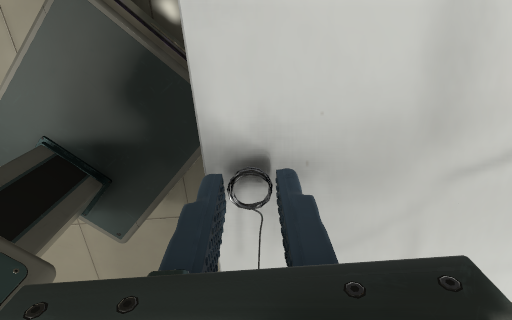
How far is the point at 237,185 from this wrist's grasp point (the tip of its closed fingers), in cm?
2.0

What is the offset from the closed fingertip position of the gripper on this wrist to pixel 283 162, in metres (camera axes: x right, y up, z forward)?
(0.019, 0.013, 0.012)

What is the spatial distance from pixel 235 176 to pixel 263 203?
2.2 centimetres

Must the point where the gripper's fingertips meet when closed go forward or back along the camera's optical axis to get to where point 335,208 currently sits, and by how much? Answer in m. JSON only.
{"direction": "forward", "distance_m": 0.025}

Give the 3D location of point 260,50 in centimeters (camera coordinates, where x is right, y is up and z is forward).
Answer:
(0.2, 5.5, 15.1)

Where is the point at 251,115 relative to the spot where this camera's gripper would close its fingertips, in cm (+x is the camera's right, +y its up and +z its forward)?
(0.0, 3.9, 0.1)

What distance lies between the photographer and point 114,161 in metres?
0.725

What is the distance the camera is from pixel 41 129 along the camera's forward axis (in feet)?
2.273

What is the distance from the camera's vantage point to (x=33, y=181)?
0.600m

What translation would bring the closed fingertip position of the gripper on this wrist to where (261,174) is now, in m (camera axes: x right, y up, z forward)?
(0.006, 0.007, -0.005)

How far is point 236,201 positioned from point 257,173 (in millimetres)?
19

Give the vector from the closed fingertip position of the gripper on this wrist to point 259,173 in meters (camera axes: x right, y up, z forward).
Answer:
(0.005, 0.008, -0.006)

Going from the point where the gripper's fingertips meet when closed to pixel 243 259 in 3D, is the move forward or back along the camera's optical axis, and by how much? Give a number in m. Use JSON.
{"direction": "forward", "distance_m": 0.040}

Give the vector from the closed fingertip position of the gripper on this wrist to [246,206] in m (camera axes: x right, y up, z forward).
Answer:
(-0.002, -0.011, 0.004)

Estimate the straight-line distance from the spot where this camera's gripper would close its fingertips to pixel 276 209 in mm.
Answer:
33

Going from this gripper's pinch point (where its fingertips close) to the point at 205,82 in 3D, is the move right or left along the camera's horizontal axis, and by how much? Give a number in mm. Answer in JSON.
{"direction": "left", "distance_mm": 23}

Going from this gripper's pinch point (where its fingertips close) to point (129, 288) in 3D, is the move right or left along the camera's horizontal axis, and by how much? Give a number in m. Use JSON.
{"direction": "left", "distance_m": 0.027}

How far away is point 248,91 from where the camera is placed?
0.159 metres

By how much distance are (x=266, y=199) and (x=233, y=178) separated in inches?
0.85

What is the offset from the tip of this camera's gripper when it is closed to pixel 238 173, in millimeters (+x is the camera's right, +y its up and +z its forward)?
(-6, 8, -7)
